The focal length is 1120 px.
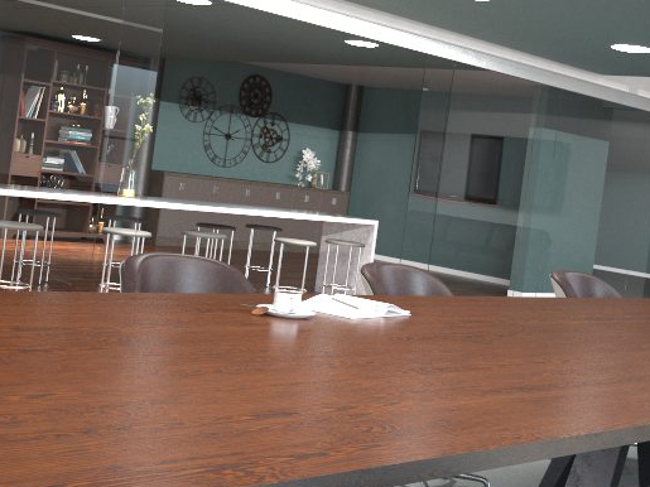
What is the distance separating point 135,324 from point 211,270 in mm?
1077

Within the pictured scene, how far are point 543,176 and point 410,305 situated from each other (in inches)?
197

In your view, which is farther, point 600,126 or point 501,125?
point 600,126

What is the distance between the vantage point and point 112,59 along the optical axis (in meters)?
5.40

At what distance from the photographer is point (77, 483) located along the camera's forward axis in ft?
4.00

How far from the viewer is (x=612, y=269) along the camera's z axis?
891 centimetres

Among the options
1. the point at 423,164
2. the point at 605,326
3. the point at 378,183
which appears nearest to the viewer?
the point at 605,326

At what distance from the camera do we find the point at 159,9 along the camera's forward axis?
555cm

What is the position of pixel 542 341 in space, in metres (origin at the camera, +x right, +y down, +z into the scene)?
(0.55, 0.25, 2.85)

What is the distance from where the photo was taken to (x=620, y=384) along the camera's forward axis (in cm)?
231

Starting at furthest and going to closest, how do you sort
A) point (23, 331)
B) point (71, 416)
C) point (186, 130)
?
1. point (186, 130)
2. point (23, 331)
3. point (71, 416)

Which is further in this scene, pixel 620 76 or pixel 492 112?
pixel 620 76

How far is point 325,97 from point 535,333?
11.7m

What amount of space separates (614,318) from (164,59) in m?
9.46

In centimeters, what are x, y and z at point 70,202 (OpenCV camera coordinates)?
(-120, -20, 535)

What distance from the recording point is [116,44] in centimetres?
540

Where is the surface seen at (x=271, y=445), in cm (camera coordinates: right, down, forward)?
(-7, 26, 147)

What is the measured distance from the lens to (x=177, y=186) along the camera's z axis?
41.2 feet

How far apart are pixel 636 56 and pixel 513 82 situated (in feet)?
3.23

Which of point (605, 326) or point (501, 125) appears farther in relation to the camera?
point (501, 125)

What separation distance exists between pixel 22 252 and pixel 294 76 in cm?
920

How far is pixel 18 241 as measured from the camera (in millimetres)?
5191

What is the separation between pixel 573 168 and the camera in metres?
8.32
